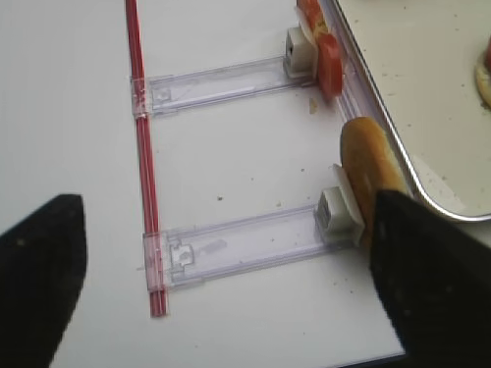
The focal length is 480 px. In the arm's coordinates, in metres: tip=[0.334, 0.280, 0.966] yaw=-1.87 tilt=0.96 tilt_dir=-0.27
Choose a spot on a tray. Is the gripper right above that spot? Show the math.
Tray: pixel (472, 169)
Going straight down, the gripper lands at: (242, 348)
Offset right in the picture ≈ 0.169 m
Offset up in the picture ≈ 0.113 m
Picture right, in the arm's axes = (cos(yaw), sin(yaw)) = (cos(-1.87), sin(-1.87)) = (-0.295, -0.956)
Picture up, in the arm's axes = (-sin(yaw), cos(yaw)) = (0.956, -0.295)
Move = offset right × picture right + offset up × picture up = 0.169 × (-0.295, -0.956) + 0.113 × (0.956, -0.295) = (0.058, -0.195) m
Goal = tip + move = (0.334, 0.280) + (0.058, -0.195) = (0.392, 0.085) m
Length of the move = √(0.058² + (-0.195)²) = 0.203 m
Lined up (within 0.02 m)? 0.203 ≥ 0.02, so no
